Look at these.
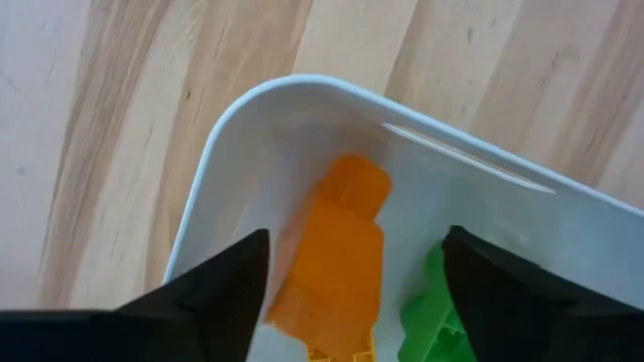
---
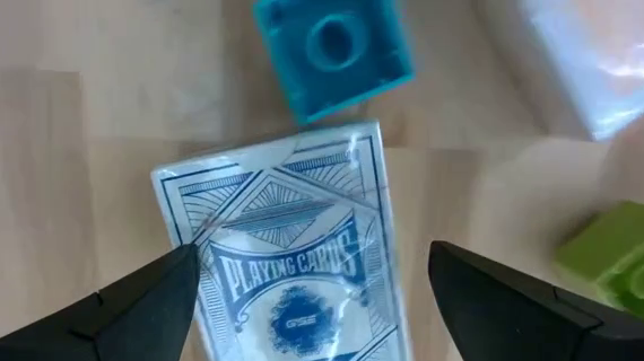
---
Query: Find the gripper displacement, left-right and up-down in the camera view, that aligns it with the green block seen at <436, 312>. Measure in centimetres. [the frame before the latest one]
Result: 4 cm to the right, 4 cm down
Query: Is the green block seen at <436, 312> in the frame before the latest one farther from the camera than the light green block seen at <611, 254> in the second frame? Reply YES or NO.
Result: YES
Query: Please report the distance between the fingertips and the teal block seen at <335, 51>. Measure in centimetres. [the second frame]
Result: 6 cm
